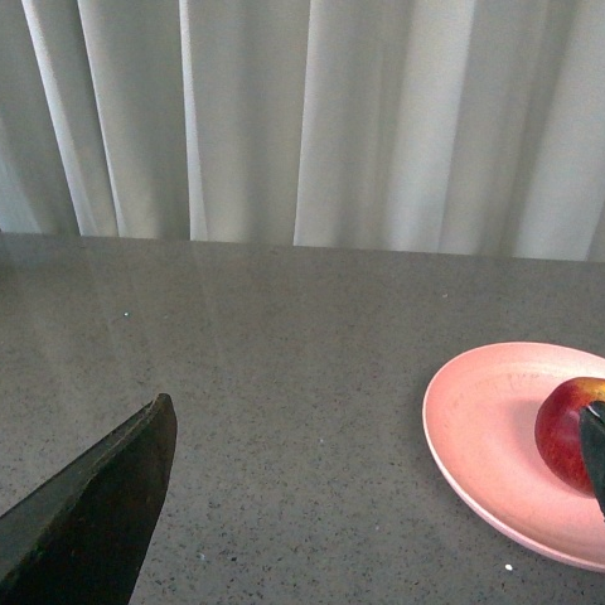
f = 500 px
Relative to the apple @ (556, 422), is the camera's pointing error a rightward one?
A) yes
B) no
B)

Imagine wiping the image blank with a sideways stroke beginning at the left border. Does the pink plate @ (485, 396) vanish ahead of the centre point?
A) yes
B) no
B)

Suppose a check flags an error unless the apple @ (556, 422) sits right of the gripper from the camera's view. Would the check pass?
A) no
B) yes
B)

